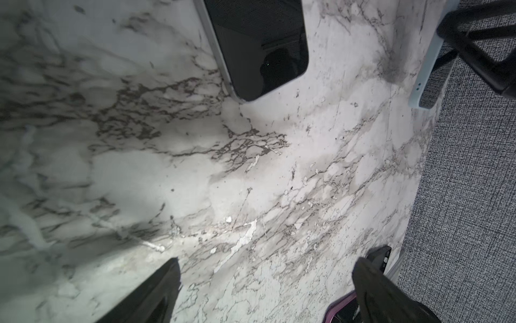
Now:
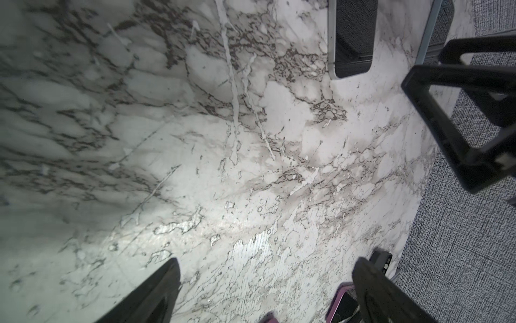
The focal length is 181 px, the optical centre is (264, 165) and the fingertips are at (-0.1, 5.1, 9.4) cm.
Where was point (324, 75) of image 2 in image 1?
[223, 105]
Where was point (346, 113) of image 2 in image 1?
[285, 136]
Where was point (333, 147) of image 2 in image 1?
[274, 186]
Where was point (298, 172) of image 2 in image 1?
[219, 242]
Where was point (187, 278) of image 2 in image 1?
out of view
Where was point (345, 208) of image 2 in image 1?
[315, 238]
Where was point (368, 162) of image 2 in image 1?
[339, 177]
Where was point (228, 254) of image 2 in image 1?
out of view
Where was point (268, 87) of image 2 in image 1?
[99, 164]
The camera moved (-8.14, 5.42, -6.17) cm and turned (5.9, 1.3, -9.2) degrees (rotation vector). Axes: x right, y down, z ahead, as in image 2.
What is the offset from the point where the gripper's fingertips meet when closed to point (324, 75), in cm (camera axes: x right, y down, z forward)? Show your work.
Same point in image 1: (223, 105)
Lens distortion: small
Corrected for the turn = (223, 105) rotated by (-5.9, -1.3, 9.2) degrees = (228, 119)
Shift in x = 228 - 324 = -96 px
Pixels from centre = 228 - 264 = -36 px
Depth = (focal length · move right - pixels from centre · move ahead) / shift = (181 · (-8.14) - (-36) · (-6.17)) / (-96) = (-1473.34 - 222.12) / (-96) = -1695.46 / (-96) = 17.7 cm
Right of the camera ≈ 5.8 cm
Down from the camera ≈ -8.2 cm
Offset = (right, down, depth) - fingertips = (5.8, -8.2, 17.7) - (-0.1, 5.1, 9.4) = (5.9, -13.3, 8.3) cm
Between the fingers? no
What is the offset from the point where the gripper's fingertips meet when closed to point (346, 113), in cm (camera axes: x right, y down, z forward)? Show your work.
Same point in image 1: (285, 136)
Lens distortion: small
Corrected for the turn = (285, 136) rotated by (-5.9, -1.3, 9.2) degrees = (283, 158)
Shift in x = 283 - 346 = -63 px
Pixels from centre = 283 - 264 = 19 px
Depth = (focal length · move right - pixels from centre · move ahead) / shift = (181 · (-8.14) - 19 · (-6.17)) / (-63) = (-1473.34 - (-117.23)) / (-63) = -1356.11 / (-63) = 21.5 cm
Right of the camera ≈ 9.7 cm
Down from the camera ≈ -5.8 cm
Offset = (right, down, depth) - fingertips = (9.7, -5.8, 21.5) - (-0.1, 5.1, 9.4) = (9.8, -10.9, 12.1) cm
Between the fingers? no
